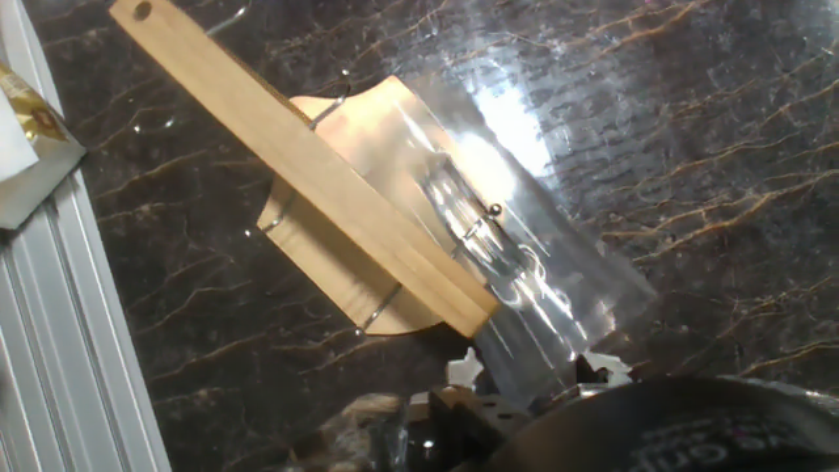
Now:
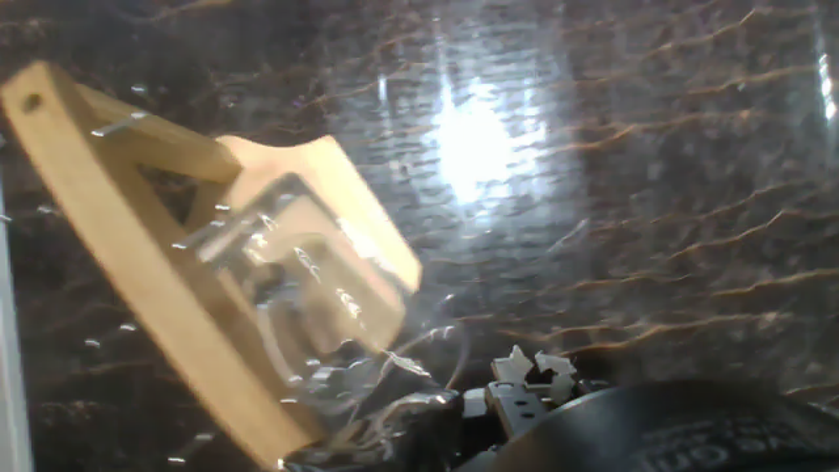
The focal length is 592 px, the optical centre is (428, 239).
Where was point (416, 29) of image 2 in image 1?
out of view
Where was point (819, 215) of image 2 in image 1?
out of view
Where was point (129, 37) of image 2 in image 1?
hidden
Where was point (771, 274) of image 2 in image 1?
out of view
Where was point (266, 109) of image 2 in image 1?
[324, 67]
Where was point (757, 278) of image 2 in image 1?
out of view
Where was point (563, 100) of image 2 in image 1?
out of view
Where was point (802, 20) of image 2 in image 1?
out of view
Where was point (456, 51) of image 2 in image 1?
out of view
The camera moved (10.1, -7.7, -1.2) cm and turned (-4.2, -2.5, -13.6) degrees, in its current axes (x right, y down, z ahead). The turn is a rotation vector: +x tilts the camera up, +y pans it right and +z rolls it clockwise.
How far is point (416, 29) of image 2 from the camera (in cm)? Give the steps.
Same point in image 1: out of view, so can't triangulate
Estimated depth ~ 45.0 cm
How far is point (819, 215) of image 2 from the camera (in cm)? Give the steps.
Same point in image 1: out of view, so can't triangulate
Estimated depth ~ 43.1 cm
